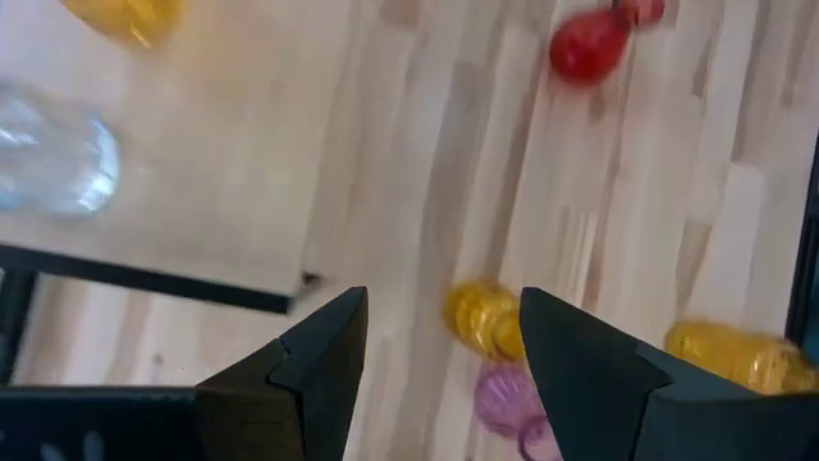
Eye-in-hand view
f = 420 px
Q1. Where's the yellow vase seen at <484, 319> relative to you, gripper frame, all three ways? Use meters.
A1. Right: 0.044 m, down: 0.111 m, forward: 0.175 m

Q2. tool tip to the pink vase seen at <504, 397>, distance please
Use meters.
A2. 0.273 m

